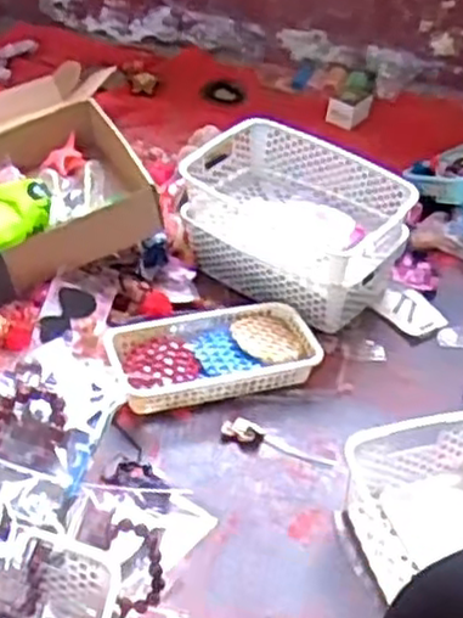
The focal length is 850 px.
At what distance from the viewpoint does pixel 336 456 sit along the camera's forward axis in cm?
104.4

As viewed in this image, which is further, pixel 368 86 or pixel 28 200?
pixel 368 86

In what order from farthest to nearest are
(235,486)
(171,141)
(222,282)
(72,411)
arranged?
(171,141)
(222,282)
(235,486)
(72,411)

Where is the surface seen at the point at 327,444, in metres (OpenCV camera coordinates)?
(0.116, 0.166, 1.053)

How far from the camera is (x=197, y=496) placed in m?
0.978

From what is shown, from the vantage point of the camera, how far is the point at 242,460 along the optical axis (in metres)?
1.034

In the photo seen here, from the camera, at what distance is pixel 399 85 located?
178.6 cm

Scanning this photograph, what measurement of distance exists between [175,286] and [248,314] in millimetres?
137

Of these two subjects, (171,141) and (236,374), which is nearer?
(236,374)

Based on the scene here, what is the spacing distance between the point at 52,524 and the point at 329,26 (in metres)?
1.290

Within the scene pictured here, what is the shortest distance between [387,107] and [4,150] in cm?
86.4

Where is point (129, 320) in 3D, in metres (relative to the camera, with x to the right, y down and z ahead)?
(-0.137, 0.015, 1.131)

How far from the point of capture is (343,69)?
1.814 meters

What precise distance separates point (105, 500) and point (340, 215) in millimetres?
622

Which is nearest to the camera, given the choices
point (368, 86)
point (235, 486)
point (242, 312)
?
point (235, 486)

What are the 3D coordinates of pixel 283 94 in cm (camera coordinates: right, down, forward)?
(11.0, -45.4, 179.8)

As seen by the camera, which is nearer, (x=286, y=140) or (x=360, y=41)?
(x=286, y=140)

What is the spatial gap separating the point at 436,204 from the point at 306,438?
0.524 metres

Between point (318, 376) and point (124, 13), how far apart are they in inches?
43.38

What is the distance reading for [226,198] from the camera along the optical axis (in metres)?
1.241

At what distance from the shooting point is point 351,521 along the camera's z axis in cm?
98.3

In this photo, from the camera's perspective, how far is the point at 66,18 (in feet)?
6.383

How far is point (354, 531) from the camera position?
97.2cm
